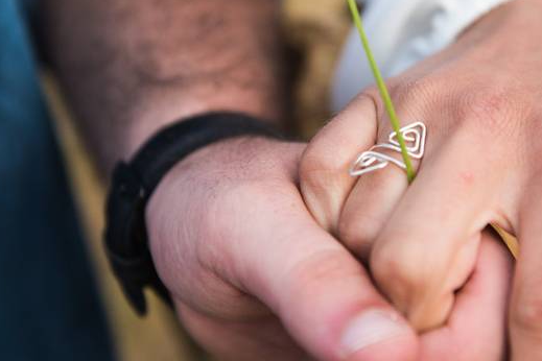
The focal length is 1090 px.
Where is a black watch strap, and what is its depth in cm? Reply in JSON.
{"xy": [145, 183], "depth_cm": 35.1}
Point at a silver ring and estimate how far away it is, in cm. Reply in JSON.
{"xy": [389, 150], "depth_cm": 30.0}
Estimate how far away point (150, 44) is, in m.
0.429
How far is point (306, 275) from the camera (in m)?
0.274
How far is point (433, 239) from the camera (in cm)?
27.4
